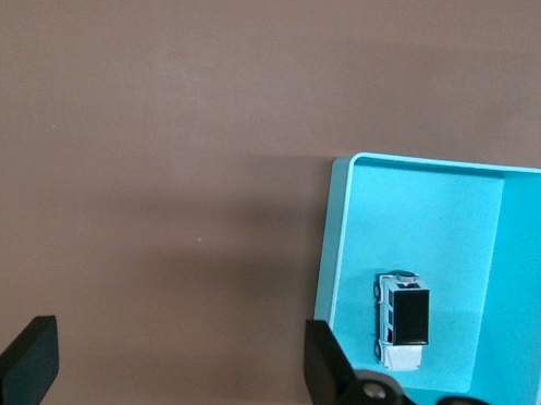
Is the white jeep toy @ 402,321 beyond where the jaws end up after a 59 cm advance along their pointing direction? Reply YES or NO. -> NO
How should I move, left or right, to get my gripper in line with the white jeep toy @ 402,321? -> right
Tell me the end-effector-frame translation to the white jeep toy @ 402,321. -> right by 24.2 cm / down by 15.3 cm / forward by 32.1 cm
